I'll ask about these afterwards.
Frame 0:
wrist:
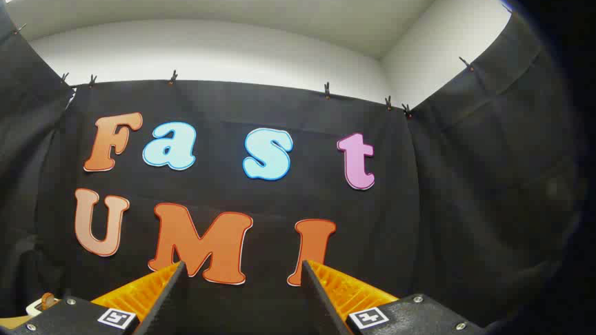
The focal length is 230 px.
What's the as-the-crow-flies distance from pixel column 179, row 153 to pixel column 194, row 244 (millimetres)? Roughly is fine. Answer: 396 mm
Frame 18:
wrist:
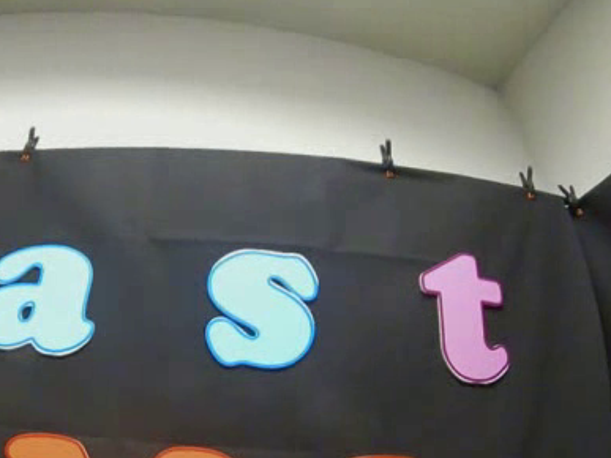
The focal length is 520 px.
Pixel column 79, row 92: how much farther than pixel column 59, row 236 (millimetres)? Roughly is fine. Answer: 959 mm
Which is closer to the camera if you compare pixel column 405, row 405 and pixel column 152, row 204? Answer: pixel column 405, row 405
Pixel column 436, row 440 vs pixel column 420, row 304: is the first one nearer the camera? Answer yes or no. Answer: yes
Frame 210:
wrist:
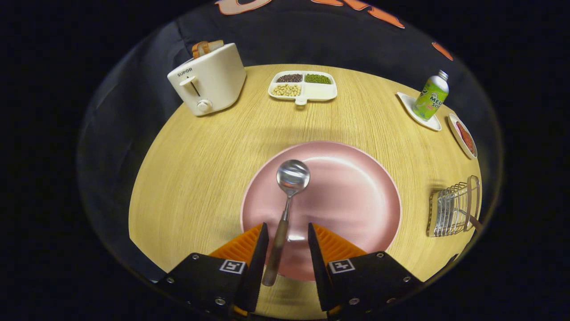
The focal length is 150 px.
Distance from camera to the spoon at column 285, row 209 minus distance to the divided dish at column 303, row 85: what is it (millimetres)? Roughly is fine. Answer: -125 mm
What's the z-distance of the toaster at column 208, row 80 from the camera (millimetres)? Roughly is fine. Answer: 202 mm
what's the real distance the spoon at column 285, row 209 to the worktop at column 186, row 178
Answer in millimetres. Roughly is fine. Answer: 199 mm
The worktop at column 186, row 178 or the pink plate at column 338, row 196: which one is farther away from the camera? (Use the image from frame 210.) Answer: the worktop
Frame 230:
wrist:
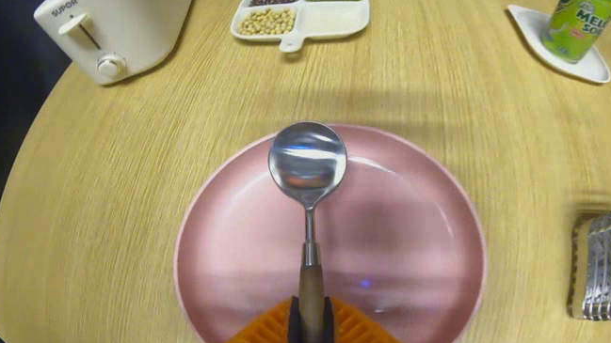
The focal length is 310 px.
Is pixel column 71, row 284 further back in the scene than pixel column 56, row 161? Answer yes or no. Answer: no
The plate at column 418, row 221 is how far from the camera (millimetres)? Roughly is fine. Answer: 206 mm
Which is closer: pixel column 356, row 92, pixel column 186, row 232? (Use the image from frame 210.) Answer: pixel column 186, row 232
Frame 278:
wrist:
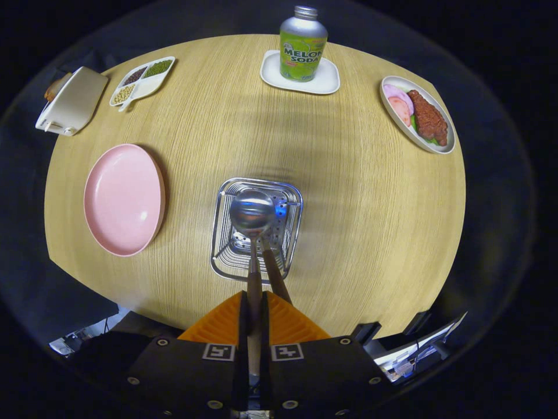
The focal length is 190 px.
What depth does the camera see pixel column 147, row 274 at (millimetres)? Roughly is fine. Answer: 271 mm
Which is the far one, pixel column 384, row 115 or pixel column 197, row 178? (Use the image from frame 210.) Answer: pixel column 384, row 115
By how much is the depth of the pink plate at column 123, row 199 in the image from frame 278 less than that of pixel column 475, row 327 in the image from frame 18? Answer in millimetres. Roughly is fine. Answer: 591 mm
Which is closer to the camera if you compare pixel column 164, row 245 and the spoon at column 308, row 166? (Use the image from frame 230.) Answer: the spoon at column 308, row 166
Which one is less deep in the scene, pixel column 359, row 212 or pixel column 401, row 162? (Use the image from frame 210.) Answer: pixel column 359, row 212
